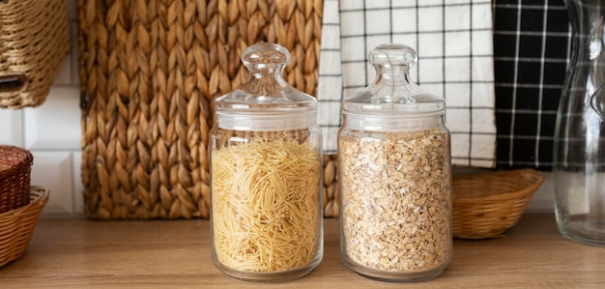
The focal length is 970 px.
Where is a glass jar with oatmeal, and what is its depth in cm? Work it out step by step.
Pixel: (394, 175)
Opposite edges: (390, 43), (398, 281)
Apparent span = sqrt((398 - 390)^2 + (281 - 43)^2) = 238 px
Physical span ≈ 21.8 cm
Depth = focal length * physical span / apparent span = 970 * 21.8 / 238 = 88.8 cm
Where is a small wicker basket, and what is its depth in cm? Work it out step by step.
Pixel: (491, 201)
Opposite edges: (452, 222), (543, 174)
Apparent span = sqrt((543 - 452)^2 + (222 - 174)^2) = 103 px
Physical span ≈ 11.0 cm
Depth = focal length * physical span / apparent span = 970 * 11.0 / 103 = 103.6 cm
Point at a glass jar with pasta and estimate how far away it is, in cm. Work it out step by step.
Pixel: (266, 175)
Opposite edges: (266, 43), (266, 279)
Apparent span = 279 - 43 = 236 px
Physical span ≈ 22.0 cm
Depth = focal length * physical span / apparent span = 970 * 22.0 / 236 = 90.4 cm
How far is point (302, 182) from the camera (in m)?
0.904
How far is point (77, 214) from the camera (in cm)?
117.4
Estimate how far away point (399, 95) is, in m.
0.902
